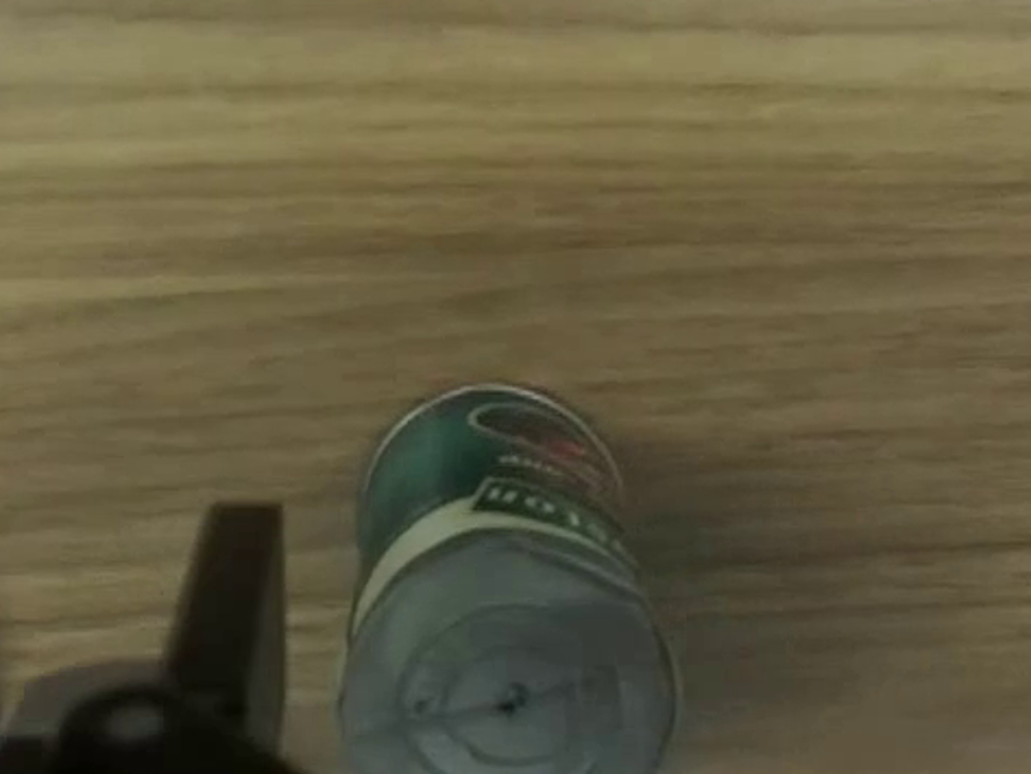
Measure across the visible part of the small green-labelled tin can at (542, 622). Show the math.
True size ≈ 4.0 cm
Edges: (351, 602), (661, 635)
Apparent size = √((661 - 351)² + (635 - 602)²) = 312 px
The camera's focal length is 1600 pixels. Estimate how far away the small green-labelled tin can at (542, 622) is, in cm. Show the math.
Distance from the camera = focal length × true size / apparent size = 1600 × 4.0 / 312 = 20.5 cm
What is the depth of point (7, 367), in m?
0.26
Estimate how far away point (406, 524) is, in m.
0.22
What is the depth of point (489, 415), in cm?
24.8
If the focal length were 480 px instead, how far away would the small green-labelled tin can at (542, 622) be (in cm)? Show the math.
Distance from the camera = focal length × true size / apparent size = 480 × 4.0 / 312 = 6.2 cm
